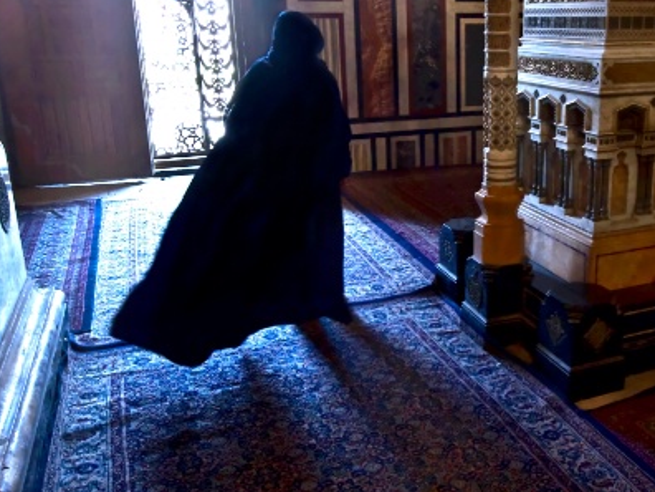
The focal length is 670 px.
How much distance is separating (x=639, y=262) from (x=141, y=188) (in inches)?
178

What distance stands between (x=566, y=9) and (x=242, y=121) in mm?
1612

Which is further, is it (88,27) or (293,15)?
(88,27)

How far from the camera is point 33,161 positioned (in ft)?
20.7

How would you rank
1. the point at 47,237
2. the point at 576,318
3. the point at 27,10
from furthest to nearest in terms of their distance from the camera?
the point at 27,10 > the point at 47,237 > the point at 576,318

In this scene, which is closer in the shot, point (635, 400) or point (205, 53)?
point (635, 400)

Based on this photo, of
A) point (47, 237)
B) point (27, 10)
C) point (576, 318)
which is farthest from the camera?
point (27, 10)

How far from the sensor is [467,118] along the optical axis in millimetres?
6733

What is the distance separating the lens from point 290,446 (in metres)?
2.53

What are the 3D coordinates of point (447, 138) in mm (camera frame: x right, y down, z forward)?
(1242, -1107, 6735)

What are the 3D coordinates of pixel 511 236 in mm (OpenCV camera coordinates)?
(903, -48, 3189)

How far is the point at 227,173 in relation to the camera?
2963 mm

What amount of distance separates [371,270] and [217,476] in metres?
1.96

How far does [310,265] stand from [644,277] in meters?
1.59

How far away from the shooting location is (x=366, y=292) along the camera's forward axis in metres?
3.84

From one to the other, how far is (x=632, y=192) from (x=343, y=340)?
154 cm

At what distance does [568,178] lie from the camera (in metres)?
3.12

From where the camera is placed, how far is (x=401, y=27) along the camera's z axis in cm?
626

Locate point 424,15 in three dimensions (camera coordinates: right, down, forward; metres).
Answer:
(0.94, -2.24, 6.29)

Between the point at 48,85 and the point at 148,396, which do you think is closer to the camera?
the point at 148,396

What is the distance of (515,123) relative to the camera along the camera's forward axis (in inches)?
124

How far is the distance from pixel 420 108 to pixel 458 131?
19.6 inches

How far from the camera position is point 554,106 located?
10.4 ft
